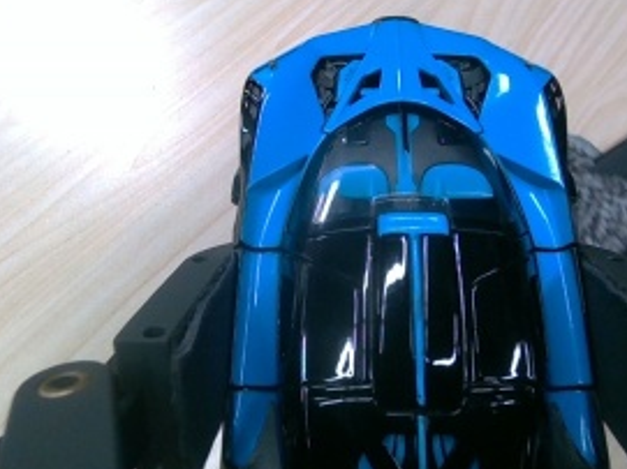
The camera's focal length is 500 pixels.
Input: How far off is the spot at column 306, row 137 from whoever took this picture? Answer in centimeters.
Output: The camera is separated from the spot at column 306, row 137 by 9.1 cm.
Input: So how far away from us is the blue toy car near column 408, row 199 in this picture? Answer in centimeters.
Output: Looking through the camera, the blue toy car near column 408, row 199 is about 8.2 cm away.
Input: How much is the distance from the blue toy car near column 408, row 199 to the spot at column 568, row 465? Answer in centimeters.
Output: From the blue toy car near column 408, row 199 to the spot at column 568, row 465 it is 4.7 cm.
Input: Say the depth of the spot at column 362, row 366. Answer in centimeters.
Output: Seen from the camera, the spot at column 362, row 366 lies at a depth of 7.6 cm.
Input: From the camera, how far is the spot at column 105, row 380? Answer in centimeters.
Output: The z-distance from the camera to the spot at column 105, row 380 is 6.5 cm.
Input: Let me check the distance from the spot at column 558, row 386 to the spot at column 519, row 419. Answer in centimeters.
Output: Between the spot at column 558, row 386 and the spot at column 519, row 419, the distance is 0.8 cm.
